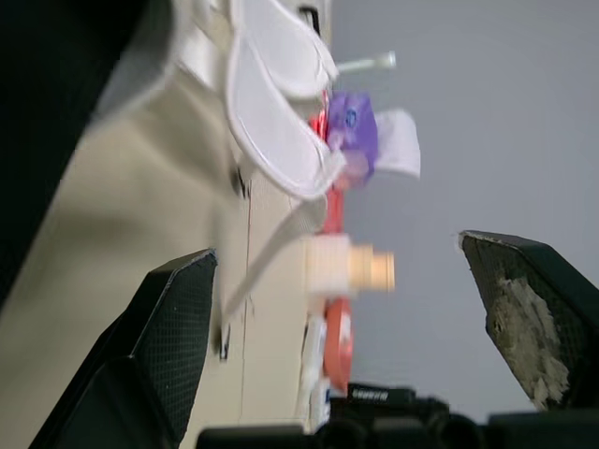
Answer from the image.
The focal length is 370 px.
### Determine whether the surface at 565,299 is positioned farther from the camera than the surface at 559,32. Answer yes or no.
No.

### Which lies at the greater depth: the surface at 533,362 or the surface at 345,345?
surface at 345,345

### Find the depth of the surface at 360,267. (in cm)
49.3

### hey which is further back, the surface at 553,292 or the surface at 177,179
surface at 177,179

